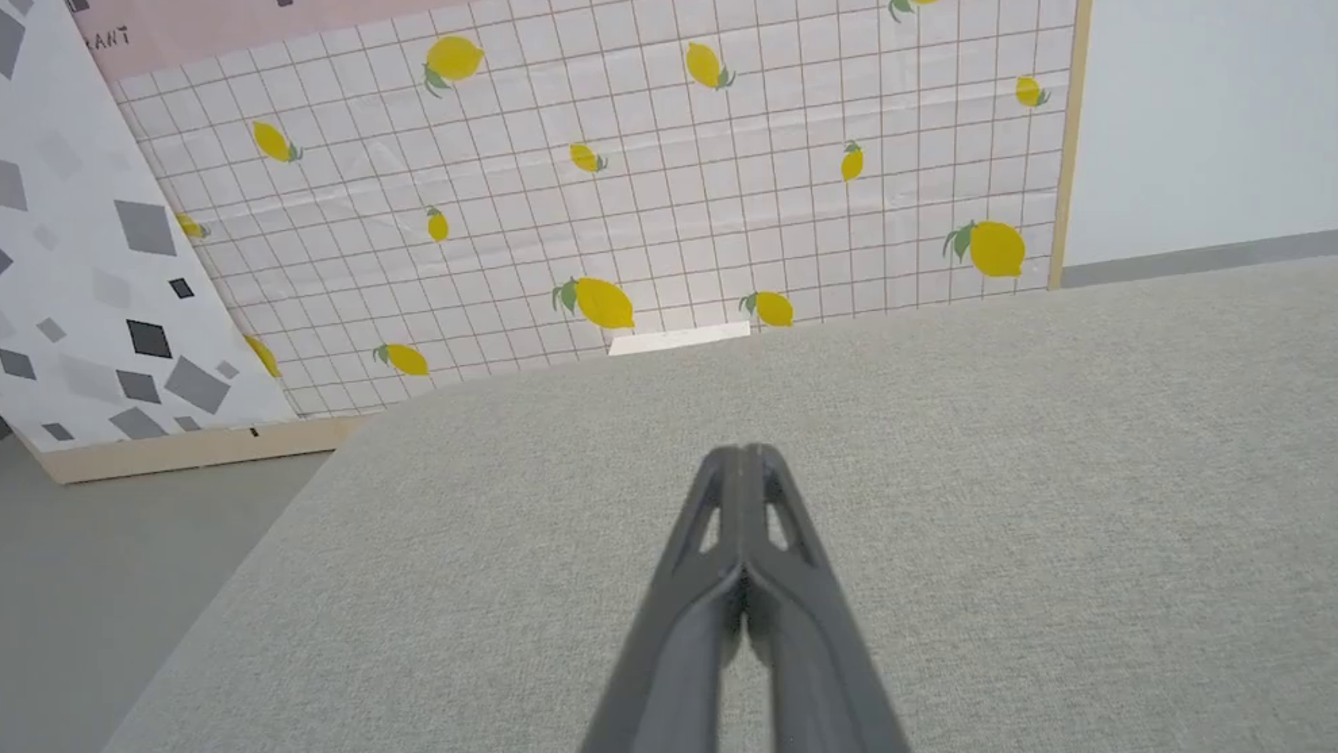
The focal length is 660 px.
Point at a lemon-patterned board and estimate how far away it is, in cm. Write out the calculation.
Position in the image: (661, 150)
Endpoints: (188, 241), (1068, 86)
Apparent span = √((1068 - 188)² + (241 - 86)²) = 894 px
True span ≈ 126.1 cm
Distance = focal length · true span / apparent span = 660 · 126.1 / 894 = 93.1 cm
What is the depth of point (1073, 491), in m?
0.301
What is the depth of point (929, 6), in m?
0.801
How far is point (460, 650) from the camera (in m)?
0.290
